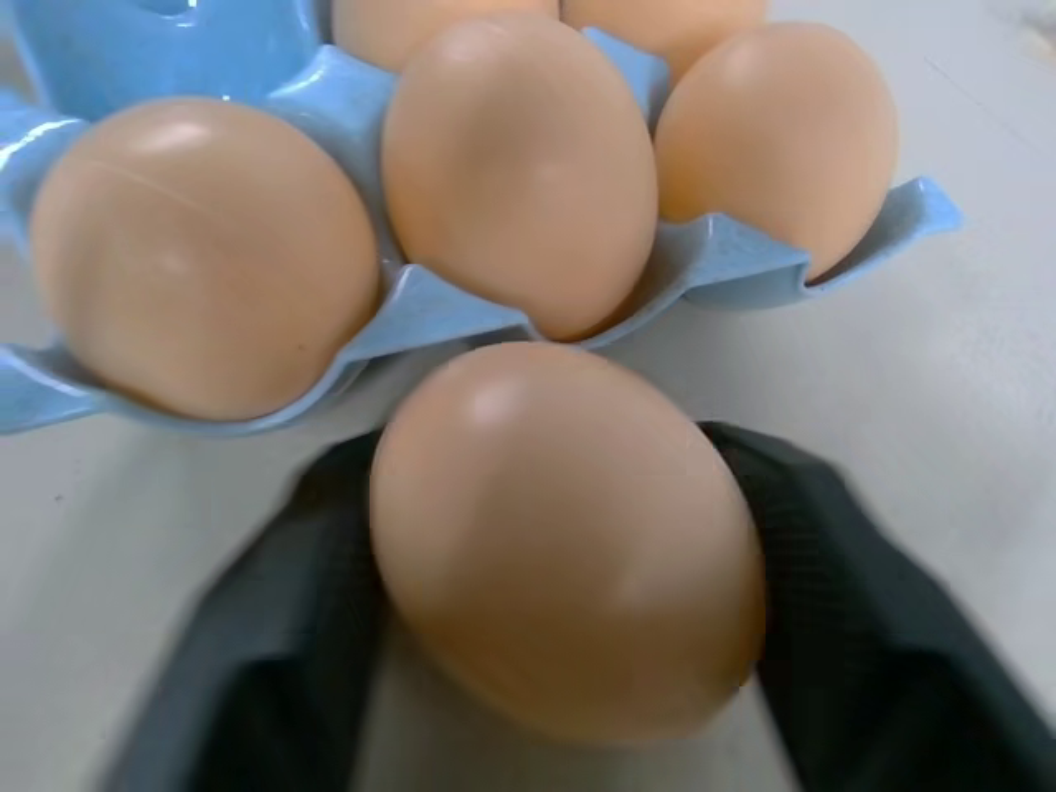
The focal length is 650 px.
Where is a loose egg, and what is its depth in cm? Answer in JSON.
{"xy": [561, 527], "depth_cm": 6.4}
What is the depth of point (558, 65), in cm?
8.2
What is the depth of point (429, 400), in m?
0.075
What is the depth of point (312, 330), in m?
0.077
